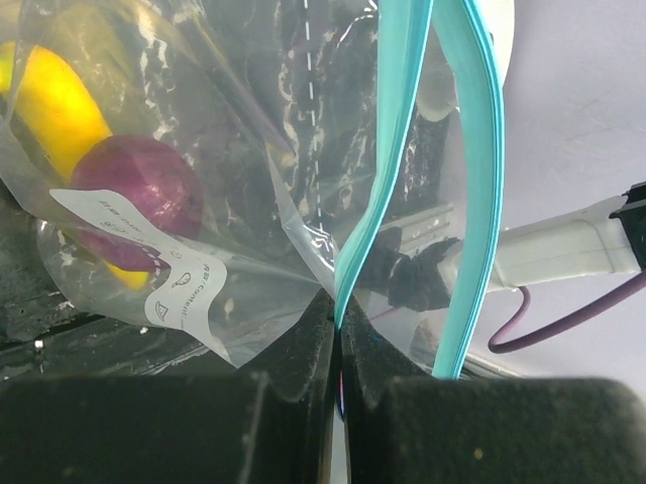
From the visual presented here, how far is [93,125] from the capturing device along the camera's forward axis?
0.891 feet

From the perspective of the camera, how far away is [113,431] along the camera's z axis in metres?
0.031

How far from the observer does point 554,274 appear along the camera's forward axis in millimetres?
403

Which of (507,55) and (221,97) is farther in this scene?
(507,55)

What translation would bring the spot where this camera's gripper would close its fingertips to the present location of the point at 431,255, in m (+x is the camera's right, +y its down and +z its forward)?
(0.123, -0.003, 0.359)

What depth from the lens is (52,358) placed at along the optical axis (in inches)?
12.46

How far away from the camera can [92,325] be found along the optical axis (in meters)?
0.332

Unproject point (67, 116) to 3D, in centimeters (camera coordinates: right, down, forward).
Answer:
(-14.7, -7.3, 25.8)

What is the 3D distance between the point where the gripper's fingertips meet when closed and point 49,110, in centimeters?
21.1

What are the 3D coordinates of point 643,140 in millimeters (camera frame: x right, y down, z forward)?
(462, -146, 601)

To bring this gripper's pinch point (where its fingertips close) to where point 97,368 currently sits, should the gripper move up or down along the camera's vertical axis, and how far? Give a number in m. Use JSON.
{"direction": "down", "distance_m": 0.079}

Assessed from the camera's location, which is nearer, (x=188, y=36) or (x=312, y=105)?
(x=188, y=36)

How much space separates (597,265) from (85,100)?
16.18 inches

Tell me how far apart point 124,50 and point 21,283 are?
0.165 metres

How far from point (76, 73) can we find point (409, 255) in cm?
38.6

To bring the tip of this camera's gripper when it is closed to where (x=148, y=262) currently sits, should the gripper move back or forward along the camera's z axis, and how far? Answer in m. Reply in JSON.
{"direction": "forward", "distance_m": 0.144}

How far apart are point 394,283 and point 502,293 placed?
13.73 inches

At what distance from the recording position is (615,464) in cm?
2.8

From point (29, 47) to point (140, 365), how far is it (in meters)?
0.247

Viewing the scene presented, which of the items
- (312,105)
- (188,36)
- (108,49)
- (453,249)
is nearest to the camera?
(108,49)

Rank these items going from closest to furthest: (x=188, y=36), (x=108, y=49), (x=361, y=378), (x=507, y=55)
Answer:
(x=361, y=378) < (x=108, y=49) < (x=188, y=36) < (x=507, y=55)

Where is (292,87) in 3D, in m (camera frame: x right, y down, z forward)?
(-0.028, -0.145, 0.411)

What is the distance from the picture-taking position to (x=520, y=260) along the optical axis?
0.423 m

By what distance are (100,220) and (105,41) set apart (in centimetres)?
11.4

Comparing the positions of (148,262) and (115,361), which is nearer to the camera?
(148,262)

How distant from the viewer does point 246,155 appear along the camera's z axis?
1.255 feet

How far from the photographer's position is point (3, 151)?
25.2 centimetres
